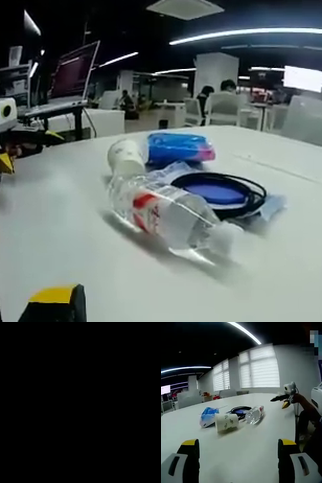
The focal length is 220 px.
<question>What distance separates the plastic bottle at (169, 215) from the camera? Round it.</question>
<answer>Approximately 0.2 m.</answer>
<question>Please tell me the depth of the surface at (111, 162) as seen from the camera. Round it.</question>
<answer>0.4 m.</answer>
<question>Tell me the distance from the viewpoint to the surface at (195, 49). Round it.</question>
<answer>About 5.1 m.</answer>
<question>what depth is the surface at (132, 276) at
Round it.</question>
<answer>0.2 m from the camera.</answer>
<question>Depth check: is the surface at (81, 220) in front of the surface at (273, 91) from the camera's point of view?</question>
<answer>yes</answer>
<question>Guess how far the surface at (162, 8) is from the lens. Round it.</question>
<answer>Its depth is about 3.0 m.</answer>
